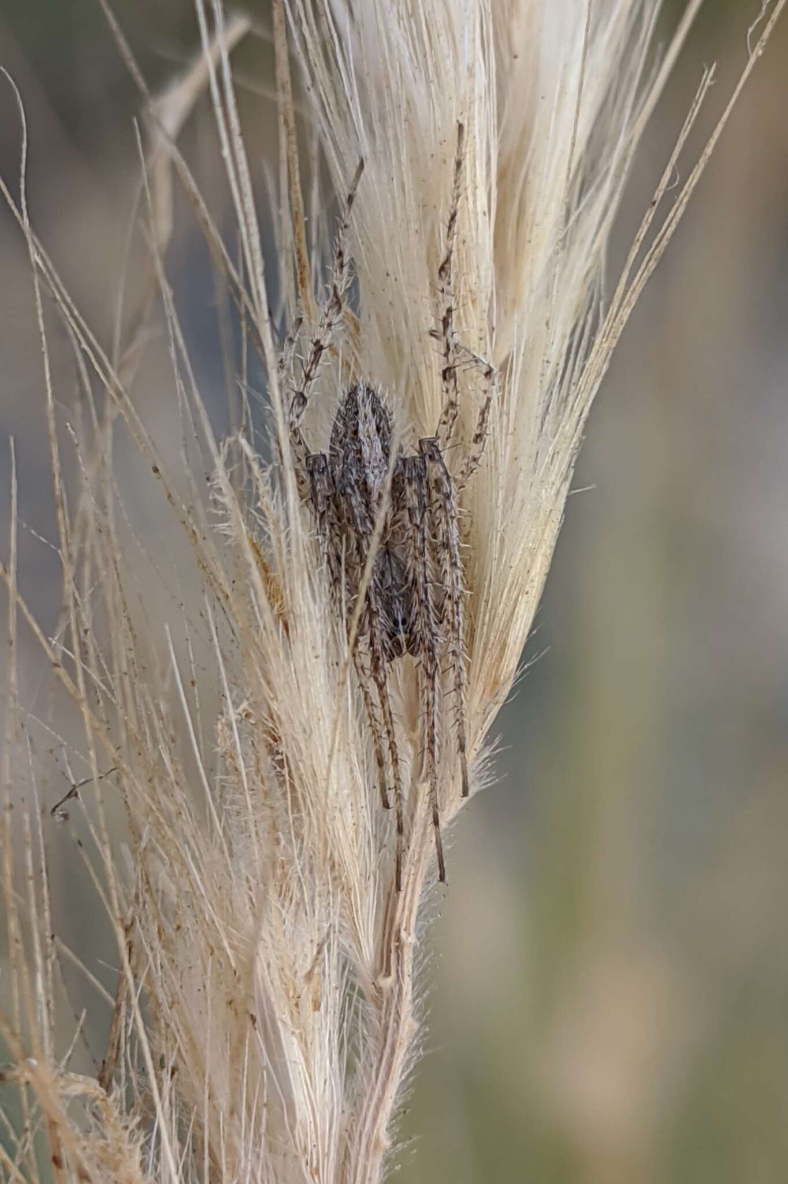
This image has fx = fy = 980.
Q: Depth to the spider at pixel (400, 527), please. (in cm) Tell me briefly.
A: It's about 3.7 cm away.
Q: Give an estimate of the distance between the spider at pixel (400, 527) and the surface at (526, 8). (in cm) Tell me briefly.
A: Just about 2.0 cm.
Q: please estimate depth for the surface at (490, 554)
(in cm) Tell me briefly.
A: It's roughly 3.7 cm from the lens.
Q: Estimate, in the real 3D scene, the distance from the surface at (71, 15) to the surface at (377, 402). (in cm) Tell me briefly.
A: Around 3.1 cm.
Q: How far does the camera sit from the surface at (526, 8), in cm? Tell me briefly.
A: Roughly 3.7 cm from the viewpoint.
